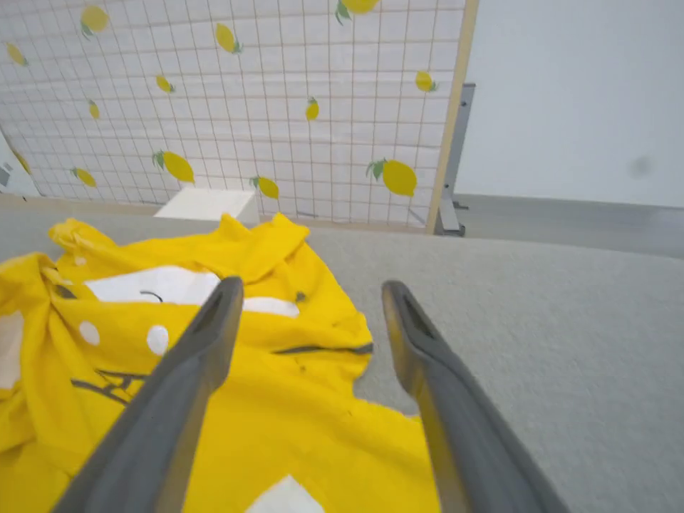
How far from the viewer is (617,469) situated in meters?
0.208

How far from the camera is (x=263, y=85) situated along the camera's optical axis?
0.748m

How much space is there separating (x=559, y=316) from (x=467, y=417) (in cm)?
28.1

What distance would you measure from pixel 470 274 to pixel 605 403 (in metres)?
0.135

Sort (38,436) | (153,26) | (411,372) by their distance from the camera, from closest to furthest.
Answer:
1. (411,372)
2. (38,436)
3. (153,26)

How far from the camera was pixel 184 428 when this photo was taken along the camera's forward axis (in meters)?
0.062

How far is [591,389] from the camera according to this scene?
0.816 feet

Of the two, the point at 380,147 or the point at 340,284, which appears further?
the point at 380,147

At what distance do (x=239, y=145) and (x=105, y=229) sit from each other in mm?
508

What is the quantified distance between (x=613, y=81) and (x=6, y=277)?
3.633 ft

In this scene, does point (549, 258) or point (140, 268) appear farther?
point (549, 258)

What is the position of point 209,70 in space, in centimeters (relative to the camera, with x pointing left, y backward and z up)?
(29.0, -74.0, 41.3)

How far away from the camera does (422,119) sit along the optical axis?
75.3 cm

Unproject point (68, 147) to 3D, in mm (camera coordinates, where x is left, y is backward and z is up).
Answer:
(784, -912, 314)

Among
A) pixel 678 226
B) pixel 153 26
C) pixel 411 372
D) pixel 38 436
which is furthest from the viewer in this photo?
pixel 678 226

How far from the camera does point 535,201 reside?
3.354 feet

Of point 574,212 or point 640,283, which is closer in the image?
point 640,283

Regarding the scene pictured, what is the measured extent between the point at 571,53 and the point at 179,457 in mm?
1024

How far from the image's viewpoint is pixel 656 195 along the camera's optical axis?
970mm

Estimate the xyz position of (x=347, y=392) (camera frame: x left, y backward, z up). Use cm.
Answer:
(-0.3, -21.7, -8.4)

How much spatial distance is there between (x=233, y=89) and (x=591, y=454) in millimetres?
830

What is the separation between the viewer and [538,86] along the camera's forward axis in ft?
2.785

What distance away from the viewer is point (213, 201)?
0.880 metres
